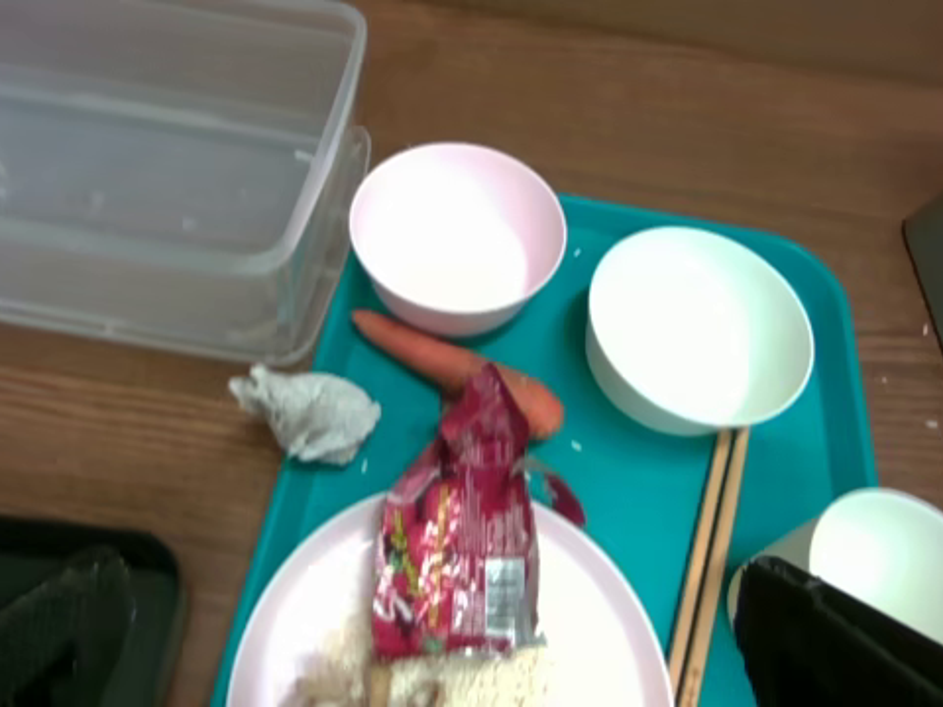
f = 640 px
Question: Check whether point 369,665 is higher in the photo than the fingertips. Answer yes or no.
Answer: No.

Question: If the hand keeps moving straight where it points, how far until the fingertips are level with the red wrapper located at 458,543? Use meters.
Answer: The red wrapper located at 458,543 is 0.144 m ahead.

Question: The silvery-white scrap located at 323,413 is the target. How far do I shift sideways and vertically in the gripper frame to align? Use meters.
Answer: Shift 0.052 m left and 0.082 m down.

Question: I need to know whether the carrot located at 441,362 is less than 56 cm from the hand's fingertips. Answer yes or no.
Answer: yes

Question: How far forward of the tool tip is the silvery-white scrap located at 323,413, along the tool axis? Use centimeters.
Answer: Approximately 18.3 cm.

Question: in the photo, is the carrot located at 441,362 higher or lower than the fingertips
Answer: The carrot located at 441,362 is higher in the photo.

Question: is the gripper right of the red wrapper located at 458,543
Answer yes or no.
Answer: no

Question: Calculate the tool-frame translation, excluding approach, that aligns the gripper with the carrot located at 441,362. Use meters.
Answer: You'd move 0.003 m right and 0.080 m down.

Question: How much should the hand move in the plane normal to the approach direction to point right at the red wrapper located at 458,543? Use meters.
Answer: Go 0.010 m right and 0.124 m down.

